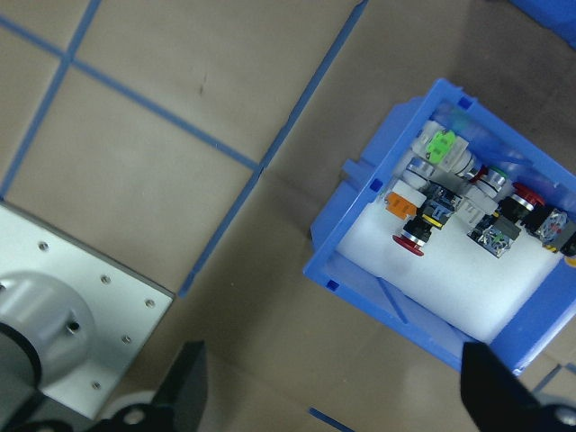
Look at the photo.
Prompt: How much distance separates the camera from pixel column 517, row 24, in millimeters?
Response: 452

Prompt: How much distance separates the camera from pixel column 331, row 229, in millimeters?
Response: 399

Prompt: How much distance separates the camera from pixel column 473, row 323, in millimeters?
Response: 509

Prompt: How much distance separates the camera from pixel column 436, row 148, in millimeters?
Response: 422

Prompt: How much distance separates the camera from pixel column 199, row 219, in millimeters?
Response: 492

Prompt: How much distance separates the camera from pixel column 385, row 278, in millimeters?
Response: 490

